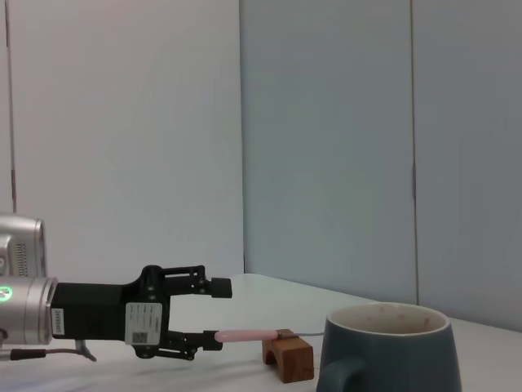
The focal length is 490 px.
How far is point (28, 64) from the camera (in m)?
0.762
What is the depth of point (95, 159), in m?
0.823
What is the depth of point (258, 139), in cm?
95.8
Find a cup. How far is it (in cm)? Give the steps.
Position in the image: (381, 347)
Edges: (323, 347), (454, 347)
Size in pixels = 454 - 323 = 131 px
Physical size: about 7.1 cm
Distance = focal length * physical size / size in pixels = 490 * 7.1 / 131 = 26.6 cm
